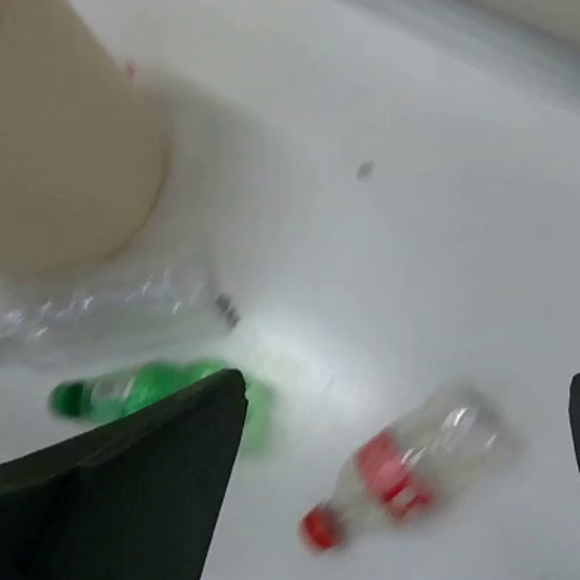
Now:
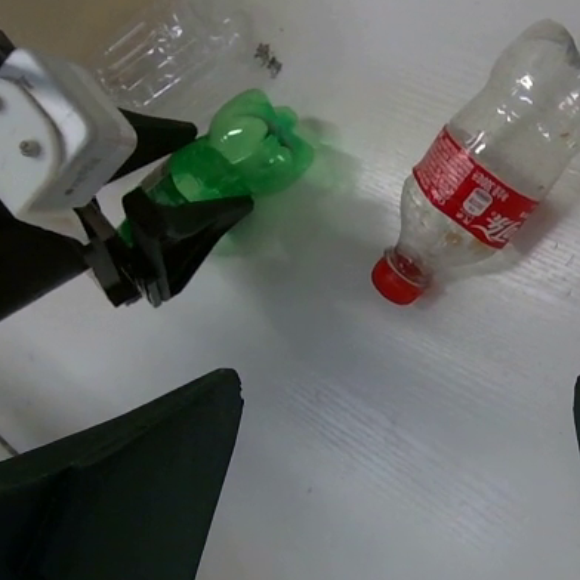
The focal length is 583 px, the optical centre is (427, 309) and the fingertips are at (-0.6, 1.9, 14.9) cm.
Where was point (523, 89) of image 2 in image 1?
[448, 425]
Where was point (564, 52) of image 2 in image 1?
[479, 408]
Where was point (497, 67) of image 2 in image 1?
[429, 402]
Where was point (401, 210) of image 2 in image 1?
[338, 477]
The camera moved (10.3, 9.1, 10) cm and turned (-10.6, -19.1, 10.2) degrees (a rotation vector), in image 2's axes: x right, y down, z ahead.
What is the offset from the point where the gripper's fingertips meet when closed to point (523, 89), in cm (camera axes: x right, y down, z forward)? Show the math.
Same point in image 1: (448, 425)
Lens distortion: small
With the camera's turn undone = (448, 425) rotated by (10.6, 19.1, -10.2) degrees = (662, 296)
Disparity in y = 296 − 89 = 207 px
Pixels from centre = 296 − 309 = -13 px
Depth = (focal length × move down − pixels from centre × move ahead) / disparity = (583 × 9.1 − (-13) × 10) / 207 = (5305.3 − (-130)) / 207 = 5435.3 / 207 = 26.3 cm
Right of the camera = (x − centre x) × depth / focal length = (523 − 427) × 26.3 / 583 = 4.3 cm
Down from the camera = (y − centre y) × depth / focal length = (89 − 309) × 26.3 / 583 = -9.9 cm
From the fingertips = (right, down, depth) − fingertips = (4.3, -9.9, 26.3) − (-0.6, 1.9, 14.9) = (4.9, -11.8, 11.4) cm
Would the fingertips close on that exact spot? no
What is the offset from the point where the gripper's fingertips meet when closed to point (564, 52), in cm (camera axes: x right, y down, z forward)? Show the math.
Same point in image 1: (479, 408)
Lens distortion: small
With the camera's turn undone = (479, 408) rotated by (10.6, 19.1, -10.2) degrees = (695, 273)
Disparity in y = 273 − 52 = 221 px
Pixels from centre = 273 − 309 = -36 px
Depth = (focal length × move down − pixels from centre × move ahead) / disparity = (583 × 9.1 − (-36) × 10) / 221 = (5305.3 − (-360)) / 221 = 5665.3 / 221 = 25.6 cm
Right of the camera = (x − centre x) × depth / focal length = (564 − 427) × 25.6 / 583 = 6.0 cm
Down from the camera = (y − centre y) × depth / focal length = (52 − 309) × 25.6 / 583 = -11.3 cm
From the fingertips = (right, down, depth) − fingertips = (6.0, -11.3, 25.6) − (-0.6, 1.9, 14.9) = (6.6, -13.2, 10.7) cm
Would the fingertips close on that exact spot? no
